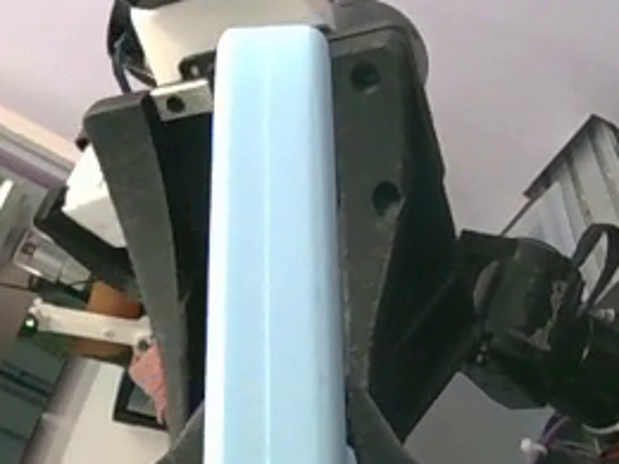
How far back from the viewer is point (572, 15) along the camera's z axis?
764 millimetres

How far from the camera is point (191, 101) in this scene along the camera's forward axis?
27.7 cm

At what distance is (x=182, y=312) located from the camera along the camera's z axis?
0.262 m

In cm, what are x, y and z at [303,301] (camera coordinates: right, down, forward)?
(-0.1, 0.6, 8.2)

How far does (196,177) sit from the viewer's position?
28.2cm

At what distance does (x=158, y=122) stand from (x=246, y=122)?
0.619ft

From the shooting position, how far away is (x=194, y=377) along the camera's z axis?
0.257 metres

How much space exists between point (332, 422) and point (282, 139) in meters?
0.029

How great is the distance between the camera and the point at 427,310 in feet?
0.903

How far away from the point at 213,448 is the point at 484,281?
457mm

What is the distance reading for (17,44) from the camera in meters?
0.818

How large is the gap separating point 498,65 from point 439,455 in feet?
1.084

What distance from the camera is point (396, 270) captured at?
25.8 centimetres

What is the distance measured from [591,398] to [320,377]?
0.495 metres

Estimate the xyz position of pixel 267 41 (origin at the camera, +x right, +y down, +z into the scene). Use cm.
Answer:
(-0.4, -2.0, 9.8)

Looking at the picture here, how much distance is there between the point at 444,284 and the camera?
28.0 cm

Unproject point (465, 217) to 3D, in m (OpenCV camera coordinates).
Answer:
(0.146, -0.013, 0.882)

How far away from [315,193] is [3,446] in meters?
2.726
